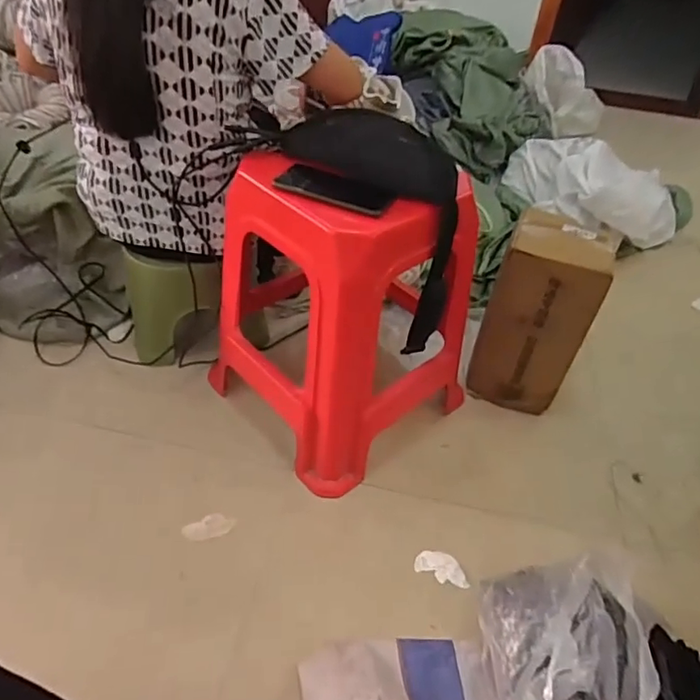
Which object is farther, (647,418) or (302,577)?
(647,418)

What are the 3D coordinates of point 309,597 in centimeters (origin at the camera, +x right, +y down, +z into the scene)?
(-6.4, 38.7, 86.0)

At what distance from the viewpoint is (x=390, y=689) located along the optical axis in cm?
74.1

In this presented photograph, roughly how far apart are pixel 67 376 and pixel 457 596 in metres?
0.857

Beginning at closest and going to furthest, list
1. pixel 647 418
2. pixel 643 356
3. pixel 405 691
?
1. pixel 405 691
2. pixel 647 418
3. pixel 643 356

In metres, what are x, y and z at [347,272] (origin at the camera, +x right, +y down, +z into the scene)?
(-0.004, -0.106, 0.754)

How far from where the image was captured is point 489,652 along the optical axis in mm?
794

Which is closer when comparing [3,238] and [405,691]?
[405,691]

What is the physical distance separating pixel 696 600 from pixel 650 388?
459 millimetres

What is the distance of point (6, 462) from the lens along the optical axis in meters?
0.989

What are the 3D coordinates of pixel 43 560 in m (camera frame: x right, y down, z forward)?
(-0.500, 0.343, 0.898)

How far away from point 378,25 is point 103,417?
153.7 centimetres

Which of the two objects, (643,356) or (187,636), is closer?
(187,636)

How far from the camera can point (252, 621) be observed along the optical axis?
2.717ft

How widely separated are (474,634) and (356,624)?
177 mm

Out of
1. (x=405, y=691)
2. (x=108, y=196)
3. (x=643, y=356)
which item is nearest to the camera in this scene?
(x=405, y=691)

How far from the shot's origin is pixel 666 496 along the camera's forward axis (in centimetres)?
106.1

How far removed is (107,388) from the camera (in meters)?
1.110

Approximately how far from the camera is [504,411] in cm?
117.9

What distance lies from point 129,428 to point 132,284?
0.325 m

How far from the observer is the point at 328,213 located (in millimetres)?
768

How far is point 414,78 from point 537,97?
21.61 inches

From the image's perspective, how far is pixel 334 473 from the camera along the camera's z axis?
1.009 m
